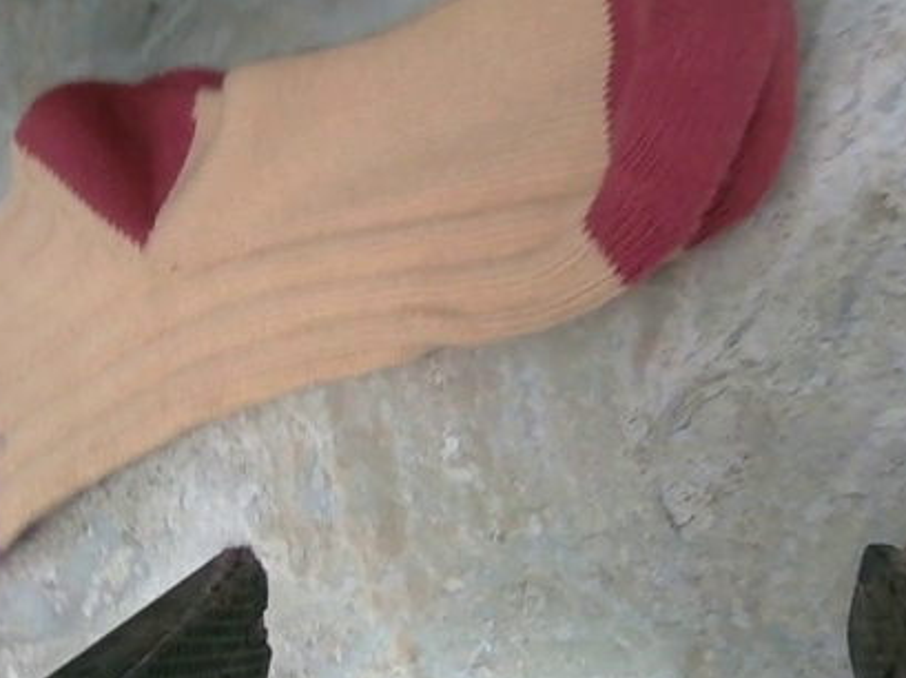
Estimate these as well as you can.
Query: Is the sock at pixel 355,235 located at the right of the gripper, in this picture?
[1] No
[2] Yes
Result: 1
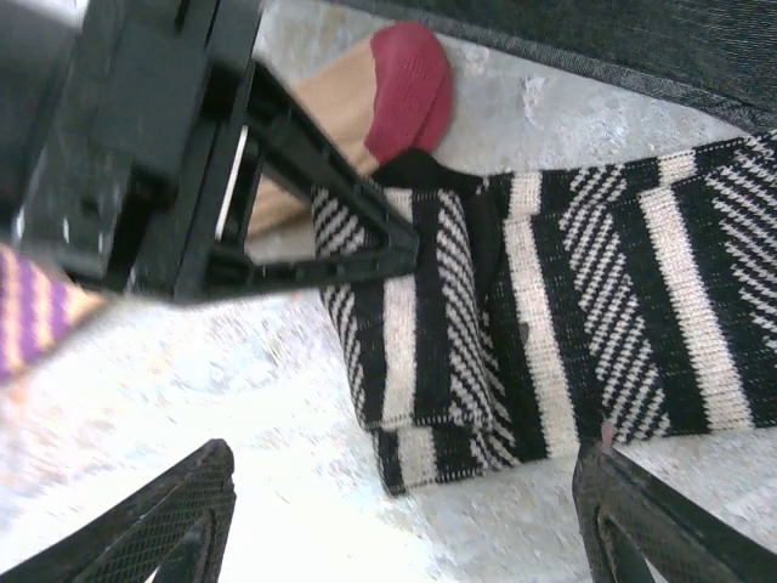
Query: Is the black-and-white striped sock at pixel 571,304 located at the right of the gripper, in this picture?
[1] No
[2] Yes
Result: 2
